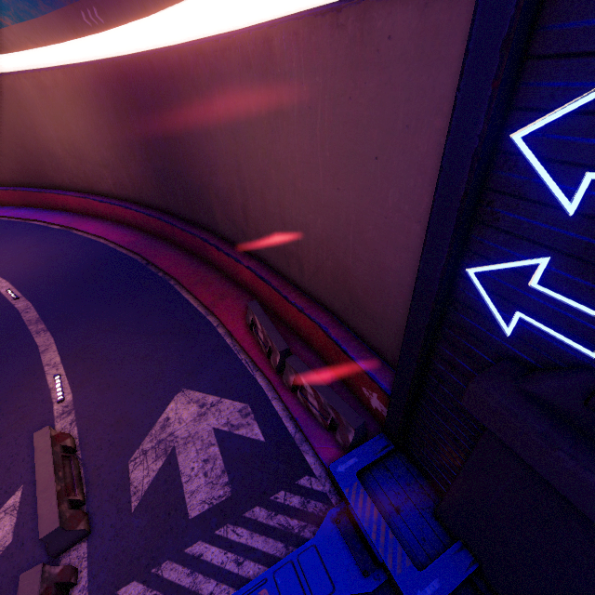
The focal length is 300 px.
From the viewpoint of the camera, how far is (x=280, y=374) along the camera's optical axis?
27.8 ft

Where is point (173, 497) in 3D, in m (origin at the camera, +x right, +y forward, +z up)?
(-2.62, 6.29, -4.23)

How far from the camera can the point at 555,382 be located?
116 inches

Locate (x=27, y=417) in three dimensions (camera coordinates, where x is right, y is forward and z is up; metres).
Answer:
(-7.29, 8.03, -3.25)

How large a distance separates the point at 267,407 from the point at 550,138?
7404mm

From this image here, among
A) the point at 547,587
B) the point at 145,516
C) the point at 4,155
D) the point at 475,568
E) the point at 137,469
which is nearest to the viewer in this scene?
the point at 547,587

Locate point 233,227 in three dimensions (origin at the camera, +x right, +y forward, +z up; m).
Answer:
(-2.46, 11.47, 2.71)

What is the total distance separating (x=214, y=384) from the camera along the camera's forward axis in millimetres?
8516

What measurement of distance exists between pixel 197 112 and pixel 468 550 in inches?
506

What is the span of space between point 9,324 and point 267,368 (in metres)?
10.4

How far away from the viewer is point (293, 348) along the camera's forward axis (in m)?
9.24

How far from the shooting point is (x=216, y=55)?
7.71 m

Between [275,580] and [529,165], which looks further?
[275,580]

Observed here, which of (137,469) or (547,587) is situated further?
(137,469)

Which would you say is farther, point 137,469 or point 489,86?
point 137,469

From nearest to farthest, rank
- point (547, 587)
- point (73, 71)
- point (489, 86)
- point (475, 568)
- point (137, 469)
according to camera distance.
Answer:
point (489, 86)
point (547, 587)
point (475, 568)
point (137, 469)
point (73, 71)

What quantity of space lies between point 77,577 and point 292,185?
29.6ft

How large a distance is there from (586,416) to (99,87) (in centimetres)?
1889

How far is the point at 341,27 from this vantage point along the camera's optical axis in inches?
181

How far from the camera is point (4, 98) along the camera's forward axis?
17.4 meters

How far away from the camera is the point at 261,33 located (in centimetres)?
609

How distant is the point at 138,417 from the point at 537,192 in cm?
914

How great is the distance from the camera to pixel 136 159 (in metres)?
14.6
